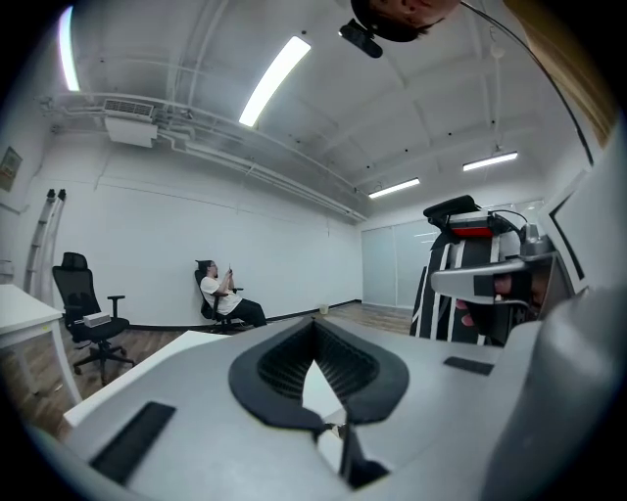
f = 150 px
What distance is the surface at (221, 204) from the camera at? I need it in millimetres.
around 2246 mm
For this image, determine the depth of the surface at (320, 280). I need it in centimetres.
around 363.5 cm
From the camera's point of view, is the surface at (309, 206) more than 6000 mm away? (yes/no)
no
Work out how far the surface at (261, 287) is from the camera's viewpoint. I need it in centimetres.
around 259.9 cm
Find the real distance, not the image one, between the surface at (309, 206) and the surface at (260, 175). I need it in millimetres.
around 1543 mm
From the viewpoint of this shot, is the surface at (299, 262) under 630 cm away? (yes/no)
yes
